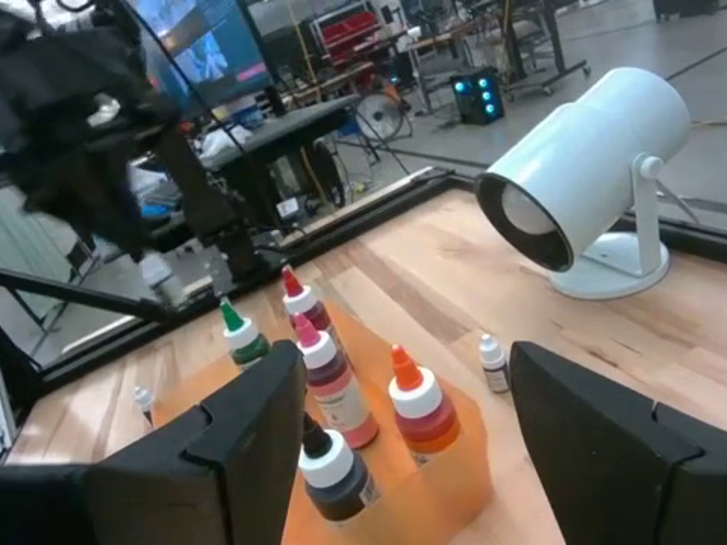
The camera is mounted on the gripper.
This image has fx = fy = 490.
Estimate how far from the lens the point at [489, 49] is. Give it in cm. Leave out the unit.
420
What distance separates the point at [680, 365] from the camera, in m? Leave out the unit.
0.34
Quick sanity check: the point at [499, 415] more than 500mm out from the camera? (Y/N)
N
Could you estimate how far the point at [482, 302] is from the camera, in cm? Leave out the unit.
50
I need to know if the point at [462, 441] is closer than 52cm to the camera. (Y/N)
Y
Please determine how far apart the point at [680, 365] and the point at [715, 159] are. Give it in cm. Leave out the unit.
254
